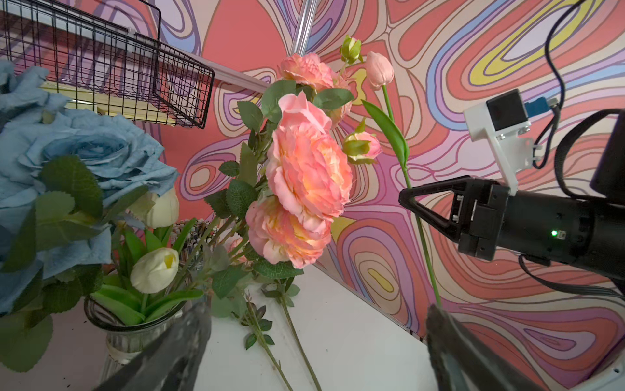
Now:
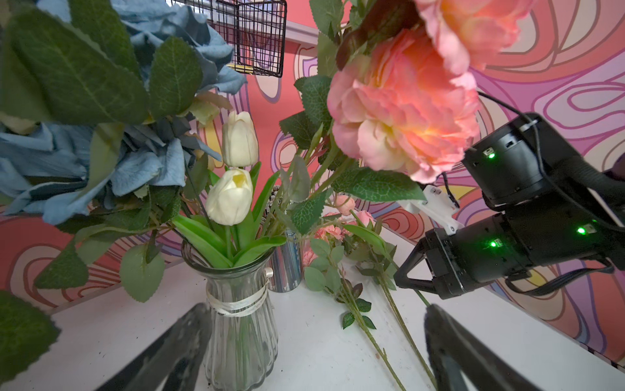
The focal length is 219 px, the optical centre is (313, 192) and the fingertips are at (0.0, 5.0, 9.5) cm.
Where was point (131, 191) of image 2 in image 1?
[54, 274]
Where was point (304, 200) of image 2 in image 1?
[222, 270]
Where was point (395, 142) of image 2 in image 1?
[285, 252]
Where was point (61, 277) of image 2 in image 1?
out of view
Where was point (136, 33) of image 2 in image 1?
[103, 179]
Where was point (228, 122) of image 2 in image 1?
[154, 199]
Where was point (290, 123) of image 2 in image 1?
[213, 200]
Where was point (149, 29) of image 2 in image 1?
[113, 176]
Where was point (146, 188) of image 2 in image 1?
[73, 273]
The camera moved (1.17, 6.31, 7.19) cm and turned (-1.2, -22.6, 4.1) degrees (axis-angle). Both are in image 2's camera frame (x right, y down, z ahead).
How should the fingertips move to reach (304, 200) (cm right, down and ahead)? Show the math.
Match in image 1: (222, 270)
Lens distortion: small, but non-square pixels can throw off triangulation
Estimated depth ≈ 15.5 cm
Right of the camera = (x − centre x) × depth / focal length = (304 − 313) × 15.5 / 219 = -0.6 cm
Down from the camera = (y − centre y) × depth / focal length = (200 − 192) × 15.5 / 219 = 0.6 cm
From the fingertips = (right, down, depth) − fingertips = (-0.6, 0.6, 15.5) − (0.0, 5.0, 9.5) = (-0.6, -4.4, 6.0) cm
Between the fingers? no
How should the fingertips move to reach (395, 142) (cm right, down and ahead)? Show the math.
Match in image 1: (285, 252)
Lens distortion: small, but non-square pixels can throw off triangulation
Estimated depth ≈ 10.0 cm
Right of the camera ≈ 3.8 cm
Down from the camera ≈ -2.1 cm
From the fingertips = (right, down, depth) − fingertips = (3.8, -2.1, 10.0) − (0.0, 5.0, 9.5) = (3.8, -7.1, 0.5) cm
Between the fingers? no
